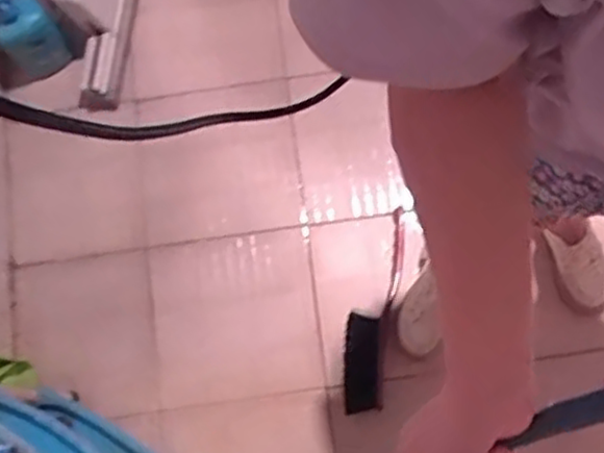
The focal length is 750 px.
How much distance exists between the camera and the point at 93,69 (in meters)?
1.42

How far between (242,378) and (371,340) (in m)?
0.24

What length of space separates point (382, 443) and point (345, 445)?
0.206ft

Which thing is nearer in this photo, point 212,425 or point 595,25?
point 595,25

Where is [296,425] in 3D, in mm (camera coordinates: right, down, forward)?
(-10, 341, 1287)

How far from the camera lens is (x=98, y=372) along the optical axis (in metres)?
1.36

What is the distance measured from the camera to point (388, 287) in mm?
1340

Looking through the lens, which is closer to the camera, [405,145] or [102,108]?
[405,145]

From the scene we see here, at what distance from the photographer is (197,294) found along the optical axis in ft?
4.58

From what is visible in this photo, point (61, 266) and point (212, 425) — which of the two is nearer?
point (212, 425)

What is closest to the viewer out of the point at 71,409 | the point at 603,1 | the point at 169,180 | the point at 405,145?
the point at 603,1

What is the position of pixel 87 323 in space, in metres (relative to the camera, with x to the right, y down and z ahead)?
(-0.392, 0.178, 1.409)

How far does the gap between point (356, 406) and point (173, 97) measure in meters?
0.68

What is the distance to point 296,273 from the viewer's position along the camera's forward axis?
1.40 m

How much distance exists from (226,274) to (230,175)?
0.18 m

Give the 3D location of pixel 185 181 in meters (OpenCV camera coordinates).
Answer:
(-0.210, -0.081, 1.385)

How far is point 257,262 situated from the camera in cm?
140.2

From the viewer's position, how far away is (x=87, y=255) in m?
1.46

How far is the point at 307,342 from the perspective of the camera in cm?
133.6

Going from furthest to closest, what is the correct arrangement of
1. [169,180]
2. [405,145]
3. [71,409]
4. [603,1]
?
[169,180] > [71,409] > [405,145] > [603,1]

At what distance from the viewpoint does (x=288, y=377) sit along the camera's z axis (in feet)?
4.33

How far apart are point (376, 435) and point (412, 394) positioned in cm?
9.4

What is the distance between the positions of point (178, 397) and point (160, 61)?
630mm
